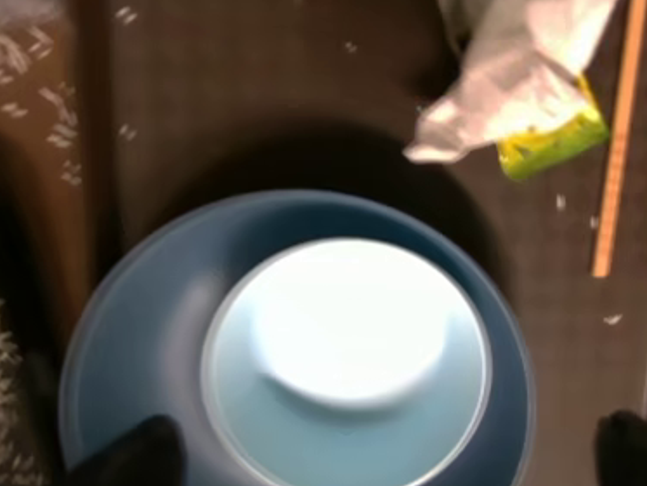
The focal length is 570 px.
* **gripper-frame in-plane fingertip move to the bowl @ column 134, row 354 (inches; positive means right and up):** -5, -4
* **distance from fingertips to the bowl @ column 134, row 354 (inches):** 8
